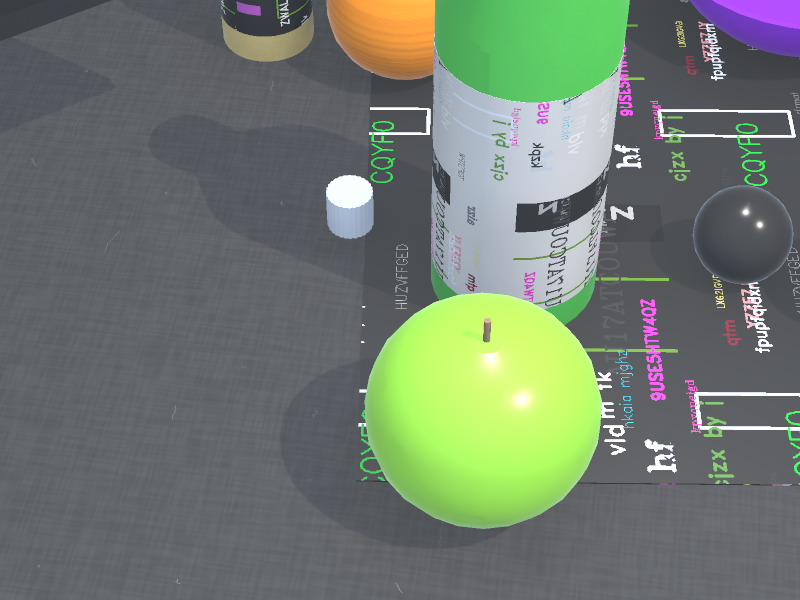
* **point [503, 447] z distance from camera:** 561 millimeters
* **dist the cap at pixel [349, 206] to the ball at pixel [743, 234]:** 160 millimeters
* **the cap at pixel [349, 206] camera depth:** 697 millimeters
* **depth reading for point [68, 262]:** 703 millimeters
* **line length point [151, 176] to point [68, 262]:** 59 millimeters
